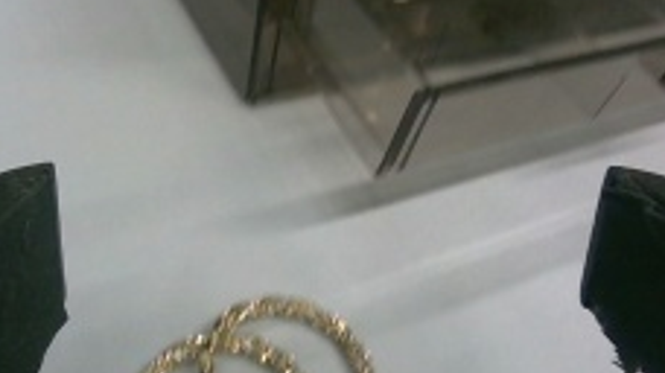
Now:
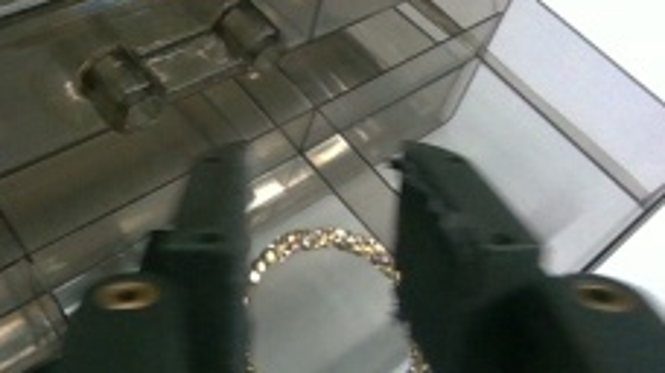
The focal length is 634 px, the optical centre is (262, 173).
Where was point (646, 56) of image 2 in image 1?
out of view
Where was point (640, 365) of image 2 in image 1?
on the gripper
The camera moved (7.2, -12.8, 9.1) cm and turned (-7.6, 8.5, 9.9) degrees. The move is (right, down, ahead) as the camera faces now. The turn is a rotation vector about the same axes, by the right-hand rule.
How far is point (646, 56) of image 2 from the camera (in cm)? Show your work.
Same point in image 1: out of view, so can't triangulate
Depth by eye ≈ 26.7 cm
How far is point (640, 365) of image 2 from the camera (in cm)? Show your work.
Same point in image 1: it moves with the camera, so can't triangulate
Depth by eye ≈ 6.0 cm
